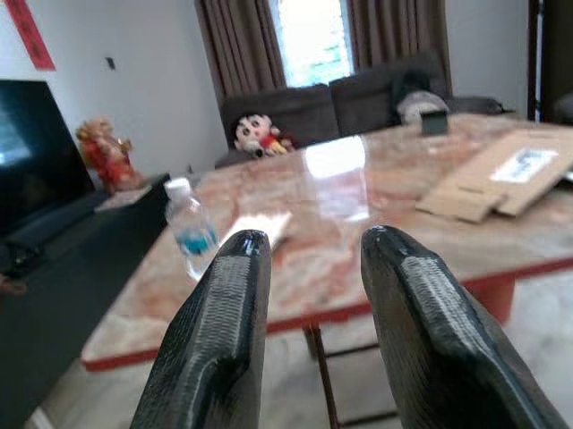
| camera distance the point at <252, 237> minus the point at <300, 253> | -401 mm. |
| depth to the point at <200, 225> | 449 mm. |
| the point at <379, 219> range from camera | 532 mm. |
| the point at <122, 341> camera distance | 388 mm. |
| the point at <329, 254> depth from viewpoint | 466 mm. |
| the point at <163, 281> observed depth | 495 mm. |
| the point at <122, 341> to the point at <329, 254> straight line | 259 mm. |
